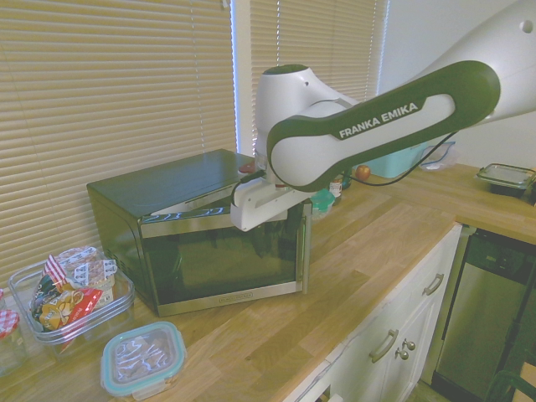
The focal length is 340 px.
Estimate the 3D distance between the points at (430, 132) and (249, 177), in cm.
28.7
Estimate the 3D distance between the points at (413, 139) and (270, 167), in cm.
24.8
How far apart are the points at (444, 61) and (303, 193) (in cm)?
35.4
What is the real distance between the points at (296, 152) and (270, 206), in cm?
20.6
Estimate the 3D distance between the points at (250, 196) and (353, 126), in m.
0.231
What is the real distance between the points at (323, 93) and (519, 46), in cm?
22.8
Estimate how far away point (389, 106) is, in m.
0.345
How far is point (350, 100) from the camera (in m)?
0.483
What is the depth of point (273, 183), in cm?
57.3
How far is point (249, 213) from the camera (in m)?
0.565
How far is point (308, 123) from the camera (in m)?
0.396
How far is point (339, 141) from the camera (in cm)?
38.1
